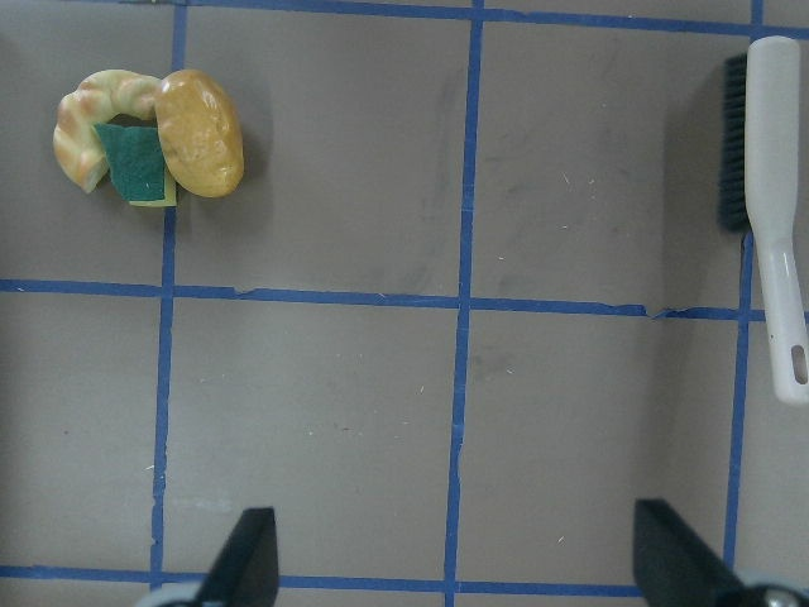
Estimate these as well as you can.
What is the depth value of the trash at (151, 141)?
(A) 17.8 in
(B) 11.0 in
A

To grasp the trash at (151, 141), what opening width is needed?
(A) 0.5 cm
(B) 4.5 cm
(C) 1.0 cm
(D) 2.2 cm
B

